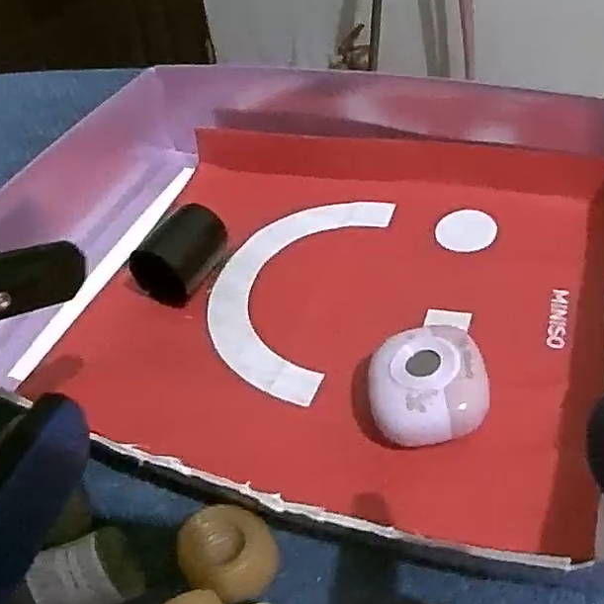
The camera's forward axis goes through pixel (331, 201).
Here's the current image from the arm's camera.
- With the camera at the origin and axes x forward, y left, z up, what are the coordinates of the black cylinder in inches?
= (11.3, 2.8, -0.4)
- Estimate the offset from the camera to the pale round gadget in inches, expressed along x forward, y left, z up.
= (8.6, -1.4, -2.2)
